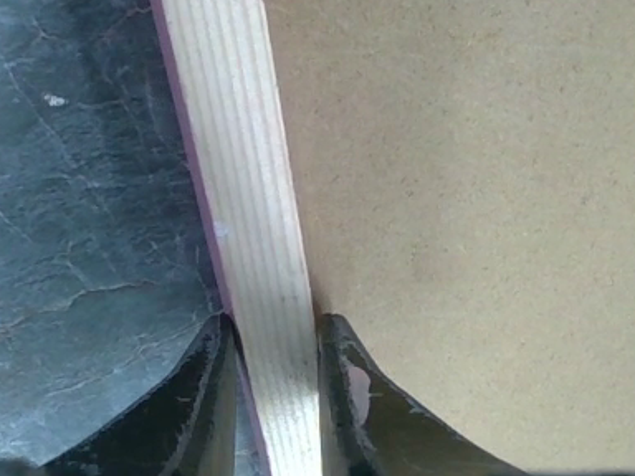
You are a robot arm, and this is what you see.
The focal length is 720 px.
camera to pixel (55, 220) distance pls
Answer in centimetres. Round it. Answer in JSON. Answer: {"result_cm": 13}
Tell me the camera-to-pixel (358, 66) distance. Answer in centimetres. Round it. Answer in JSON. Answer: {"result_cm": 13}
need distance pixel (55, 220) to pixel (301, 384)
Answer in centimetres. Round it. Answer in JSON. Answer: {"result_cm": 6}
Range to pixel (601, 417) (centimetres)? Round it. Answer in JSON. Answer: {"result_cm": 20}
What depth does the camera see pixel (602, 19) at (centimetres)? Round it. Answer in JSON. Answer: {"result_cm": 15}
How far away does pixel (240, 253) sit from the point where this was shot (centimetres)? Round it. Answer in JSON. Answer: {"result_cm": 13}
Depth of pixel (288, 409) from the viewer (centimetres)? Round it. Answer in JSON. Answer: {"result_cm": 15}
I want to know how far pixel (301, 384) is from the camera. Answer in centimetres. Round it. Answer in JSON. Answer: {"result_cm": 14}
